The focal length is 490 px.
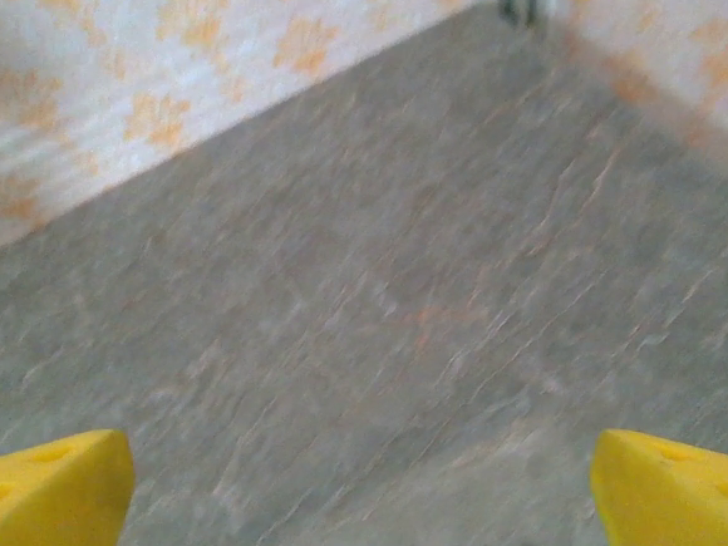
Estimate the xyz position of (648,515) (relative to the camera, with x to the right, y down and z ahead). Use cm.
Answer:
(4.5, 3.8, 7.7)

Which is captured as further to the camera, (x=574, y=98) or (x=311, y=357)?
(x=574, y=98)

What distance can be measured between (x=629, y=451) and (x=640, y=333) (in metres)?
0.212

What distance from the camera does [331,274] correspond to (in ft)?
1.091

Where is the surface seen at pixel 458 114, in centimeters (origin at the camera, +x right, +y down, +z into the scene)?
(7.5, -12.5, 38.5)

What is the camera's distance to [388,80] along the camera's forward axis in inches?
16.85

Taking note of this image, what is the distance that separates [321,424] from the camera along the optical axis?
0.280 m

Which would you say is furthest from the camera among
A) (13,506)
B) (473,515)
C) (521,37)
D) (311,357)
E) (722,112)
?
(521,37)

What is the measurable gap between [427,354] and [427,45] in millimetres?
298

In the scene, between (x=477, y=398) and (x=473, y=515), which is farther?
(x=477, y=398)

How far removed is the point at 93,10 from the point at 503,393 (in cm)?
37.4

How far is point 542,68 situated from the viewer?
392 mm

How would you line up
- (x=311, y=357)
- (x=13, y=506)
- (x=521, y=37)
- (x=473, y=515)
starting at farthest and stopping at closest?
(x=521, y=37) > (x=311, y=357) > (x=473, y=515) > (x=13, y=506)

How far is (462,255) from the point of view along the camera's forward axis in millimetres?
317

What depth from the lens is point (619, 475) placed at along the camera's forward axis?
8.5 cm

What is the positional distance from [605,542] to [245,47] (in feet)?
1.357

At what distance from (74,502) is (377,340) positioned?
0.229 metres

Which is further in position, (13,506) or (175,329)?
(175,329)

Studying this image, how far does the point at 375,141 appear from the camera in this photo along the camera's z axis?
1.283 ft

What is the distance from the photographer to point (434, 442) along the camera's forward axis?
0.260 metres

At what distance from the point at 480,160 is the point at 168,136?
0.888 feet

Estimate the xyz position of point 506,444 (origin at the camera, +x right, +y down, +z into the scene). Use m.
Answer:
(0.073, 0.088, 0.251)

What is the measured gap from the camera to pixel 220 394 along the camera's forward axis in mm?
304
